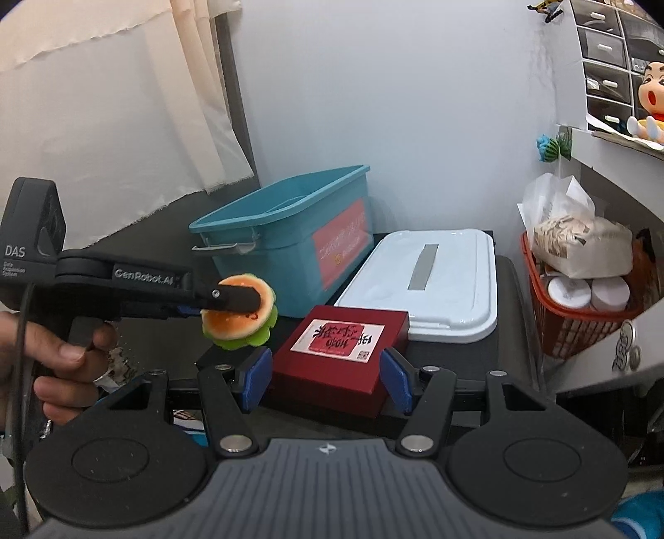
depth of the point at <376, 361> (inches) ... 10
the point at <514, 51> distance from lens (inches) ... 13
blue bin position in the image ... <291, 232>
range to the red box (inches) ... 10
